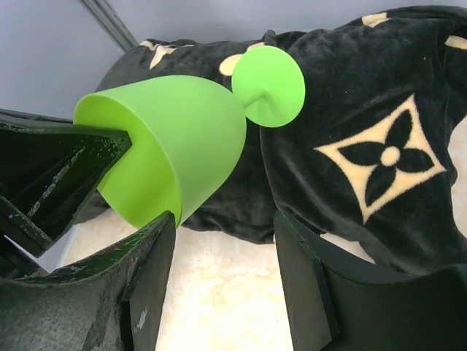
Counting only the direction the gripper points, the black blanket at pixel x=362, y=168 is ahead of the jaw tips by 0.14m.
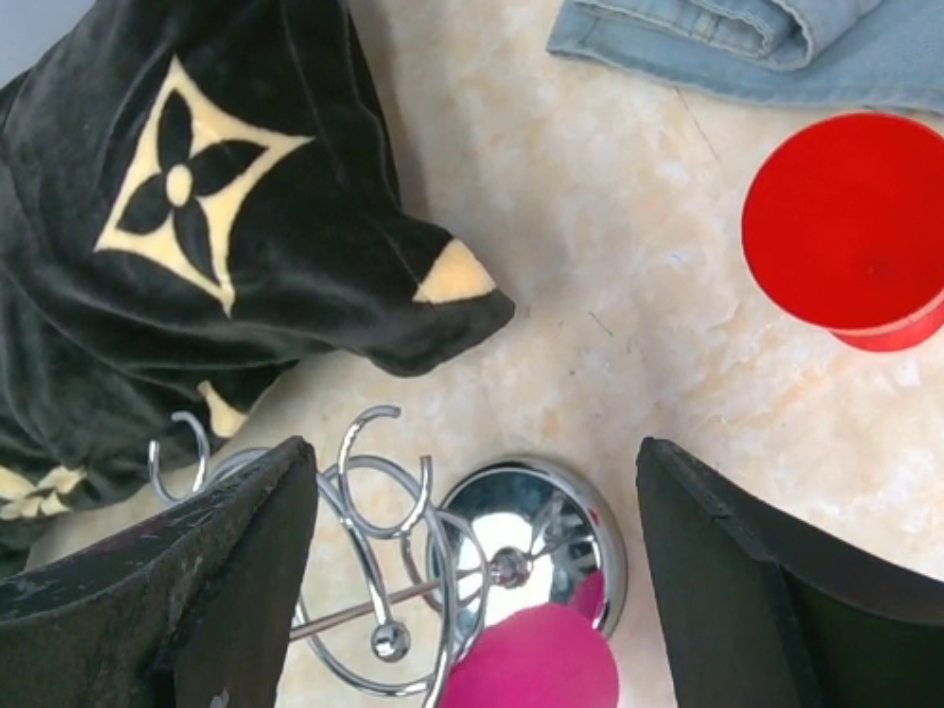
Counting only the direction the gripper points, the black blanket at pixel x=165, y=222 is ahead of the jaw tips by 0.27m.
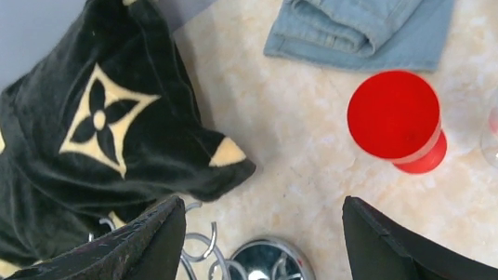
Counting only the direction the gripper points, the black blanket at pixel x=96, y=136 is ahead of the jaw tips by 0.24m.
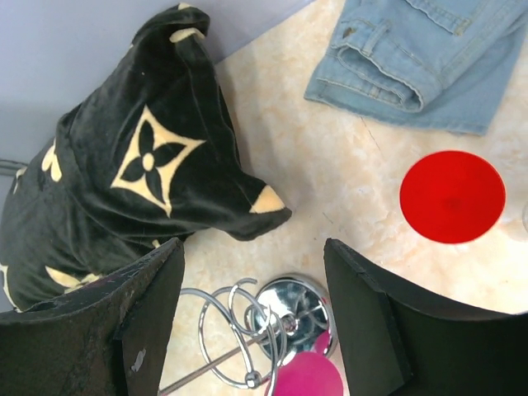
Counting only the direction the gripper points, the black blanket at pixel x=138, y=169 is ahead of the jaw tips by 0.24m.
